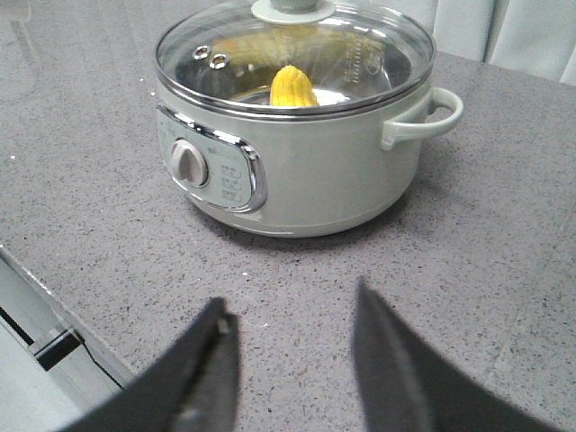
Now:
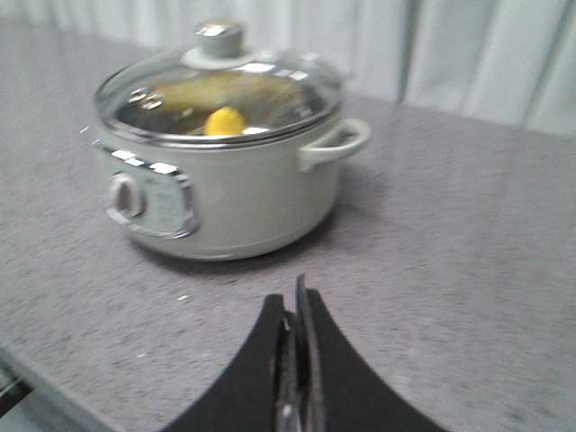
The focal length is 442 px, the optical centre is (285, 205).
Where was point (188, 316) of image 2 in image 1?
[250, 295]
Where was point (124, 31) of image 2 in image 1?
out of view
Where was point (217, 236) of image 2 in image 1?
[285, 213]
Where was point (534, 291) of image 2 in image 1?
out of view
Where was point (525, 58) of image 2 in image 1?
out of view
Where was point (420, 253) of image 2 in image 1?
[509, 244]
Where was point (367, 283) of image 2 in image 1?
[447, 276]
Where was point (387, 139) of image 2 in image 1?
[470, 106]
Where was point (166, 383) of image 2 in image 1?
hidden
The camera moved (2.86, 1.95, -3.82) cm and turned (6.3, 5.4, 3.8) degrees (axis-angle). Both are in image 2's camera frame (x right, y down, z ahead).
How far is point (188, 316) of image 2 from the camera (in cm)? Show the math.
Match in image 1: (250, 295)
Lens distortion: small
With the camera's turn undone = (250, 295) rotated by (-6.3, -5.4, -3.8) degrees = (214, 352)
Shift in y = 352 − 316 = 36 px
Pixels from centre = 352 − 205 = 147 px
Depth = (focal length × move down − pixels from centre × move ahead) / shift = (442 × 1.95 − 147 × (-3.82)) / 36 = (861.9 − (-561.54)) / 36 = 1423.44 / 36 = 39.5 cm
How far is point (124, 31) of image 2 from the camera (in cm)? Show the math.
Match in image 1: out of view, so can't triangulate
Depth ≈ 102.5 cm
